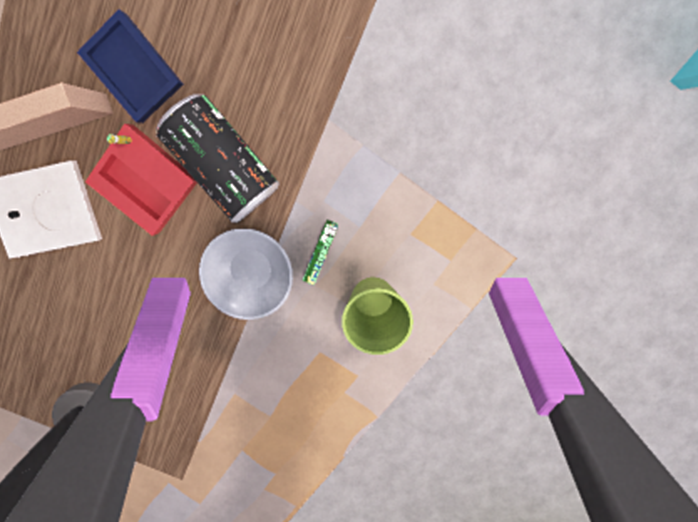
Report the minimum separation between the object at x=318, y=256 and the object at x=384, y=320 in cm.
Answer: 4.3cm
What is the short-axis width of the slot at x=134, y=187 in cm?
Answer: 2.9cm
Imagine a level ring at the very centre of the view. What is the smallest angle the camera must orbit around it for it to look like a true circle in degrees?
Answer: 14 deg
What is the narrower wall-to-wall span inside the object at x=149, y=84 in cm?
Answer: 5.0cm
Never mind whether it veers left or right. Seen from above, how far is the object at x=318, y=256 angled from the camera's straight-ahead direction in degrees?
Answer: 23 deg
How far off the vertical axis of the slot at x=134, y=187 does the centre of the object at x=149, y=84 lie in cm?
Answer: 12.6cm
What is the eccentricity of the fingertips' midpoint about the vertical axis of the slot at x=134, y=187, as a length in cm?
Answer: 23.6cm
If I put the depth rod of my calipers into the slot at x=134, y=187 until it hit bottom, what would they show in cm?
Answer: 1.7cm
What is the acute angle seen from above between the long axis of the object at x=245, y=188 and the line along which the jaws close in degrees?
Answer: 50 deg
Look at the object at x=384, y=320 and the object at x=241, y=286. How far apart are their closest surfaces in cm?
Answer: 6.7cm
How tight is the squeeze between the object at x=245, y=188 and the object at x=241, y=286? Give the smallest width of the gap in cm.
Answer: 0.9cm
